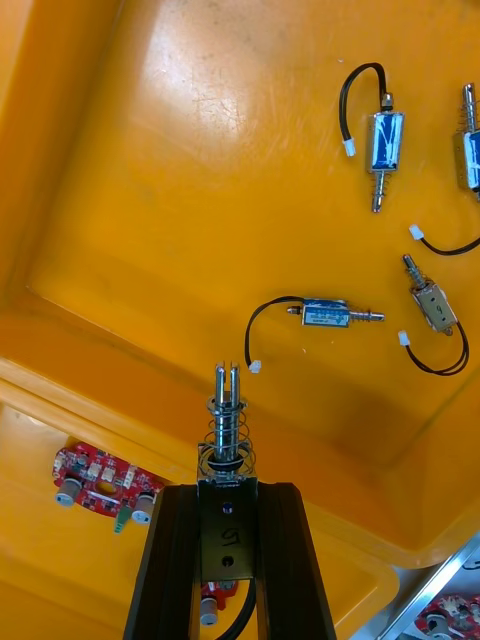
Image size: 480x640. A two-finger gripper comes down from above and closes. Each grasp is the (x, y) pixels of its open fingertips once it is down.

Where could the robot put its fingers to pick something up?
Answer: [[326, 169], [421, 115]]

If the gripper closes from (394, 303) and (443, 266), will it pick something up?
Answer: Yes

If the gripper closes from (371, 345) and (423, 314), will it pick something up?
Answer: No

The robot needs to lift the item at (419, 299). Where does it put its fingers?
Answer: [[394, 304], [449, 271]]

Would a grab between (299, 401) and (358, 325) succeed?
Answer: No

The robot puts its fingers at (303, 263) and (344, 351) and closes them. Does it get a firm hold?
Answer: Yes

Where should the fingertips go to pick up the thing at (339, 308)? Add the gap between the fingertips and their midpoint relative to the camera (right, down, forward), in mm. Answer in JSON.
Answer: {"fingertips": [[298, 283], [313, 337]], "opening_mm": 39, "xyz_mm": [49, 1, 257]}

